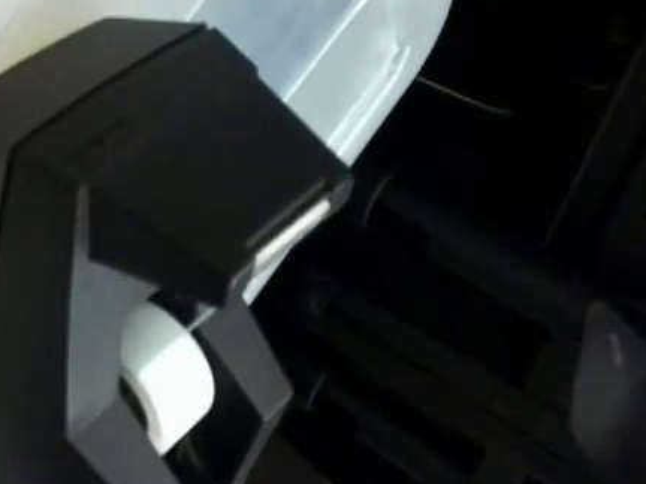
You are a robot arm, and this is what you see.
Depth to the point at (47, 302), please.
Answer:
21 cm
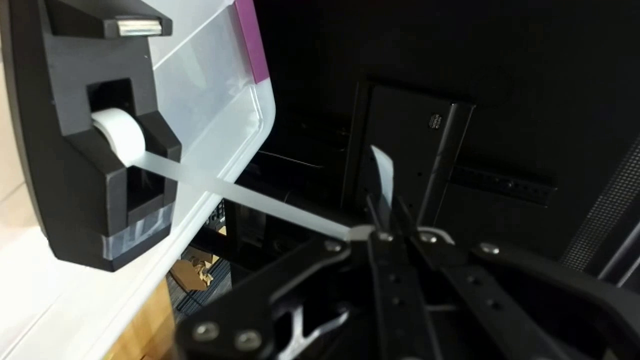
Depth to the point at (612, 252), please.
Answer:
62 cm
